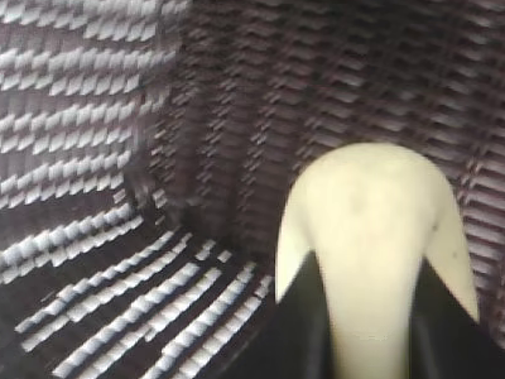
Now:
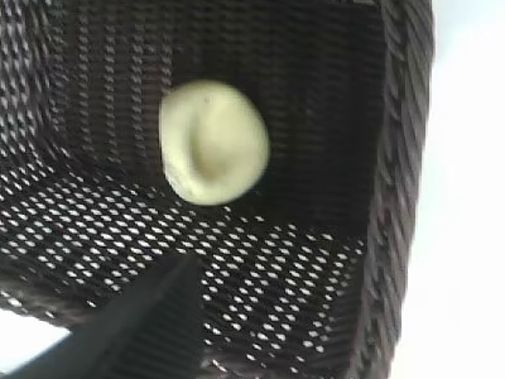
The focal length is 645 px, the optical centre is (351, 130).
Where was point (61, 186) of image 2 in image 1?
[148, 258]
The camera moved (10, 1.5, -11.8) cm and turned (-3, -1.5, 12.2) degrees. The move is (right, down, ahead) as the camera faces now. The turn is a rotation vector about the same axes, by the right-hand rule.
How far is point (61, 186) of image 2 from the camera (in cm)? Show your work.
Match in image 1: (148, 258)
Lens distortion: small
Corrected for the turn = (148, 258) rotated by (3, 1.5, -12.2) degrees = (196, 260)
Disparity in x = 196 - 61 = 135 px
Pixels from centre = 196 - 351 = -155 px
Depth = (focal length * move right - pixels from centre * move ahead) / disparity = (645 * 10 - (-155) * (-11.8)) / 135 = (6450 - 1829) / 135 = 4621 / 135 = 34.2 cm
